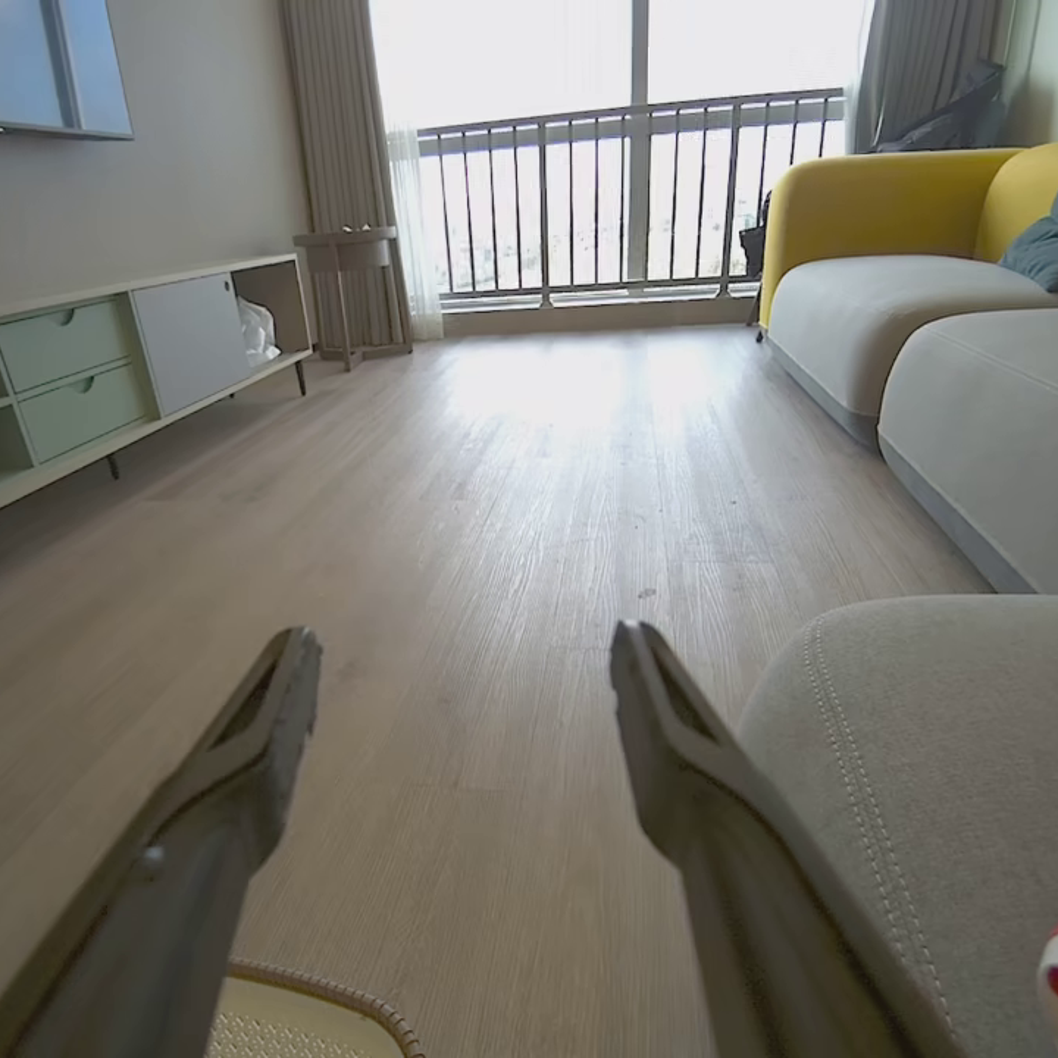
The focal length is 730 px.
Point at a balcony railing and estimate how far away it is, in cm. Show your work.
Position in the image: (594, 200)
Endpoints: (629, 107), (645, 290)
Size in pixels = √((645 − 629)² + (290 − 107)²) = 184 px
Real size ≈ 75.1 cm
Distance = focal length × real size ÷ size in pixels = 730 × 75.1 ÷ 184 = 298.0 cm
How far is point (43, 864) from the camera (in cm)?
77.5
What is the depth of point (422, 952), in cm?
64.2
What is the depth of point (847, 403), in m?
1.573
